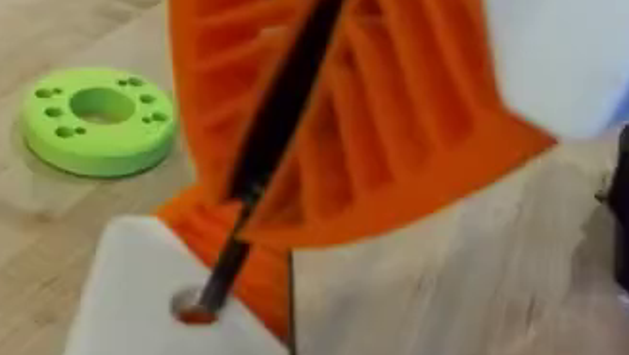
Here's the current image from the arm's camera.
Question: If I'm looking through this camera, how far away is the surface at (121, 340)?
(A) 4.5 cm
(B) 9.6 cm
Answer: (B)

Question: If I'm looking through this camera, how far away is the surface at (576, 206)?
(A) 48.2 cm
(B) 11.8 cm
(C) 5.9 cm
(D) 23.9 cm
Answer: (A)

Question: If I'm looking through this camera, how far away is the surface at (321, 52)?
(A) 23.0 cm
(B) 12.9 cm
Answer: (B)

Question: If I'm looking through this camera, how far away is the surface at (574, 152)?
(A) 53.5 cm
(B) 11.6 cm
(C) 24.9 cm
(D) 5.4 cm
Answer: (A)

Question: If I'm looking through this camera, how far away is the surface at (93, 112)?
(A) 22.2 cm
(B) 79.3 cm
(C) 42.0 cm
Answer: (C)

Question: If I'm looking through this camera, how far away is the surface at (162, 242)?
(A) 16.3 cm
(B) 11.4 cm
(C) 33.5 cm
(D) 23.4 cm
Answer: (B)

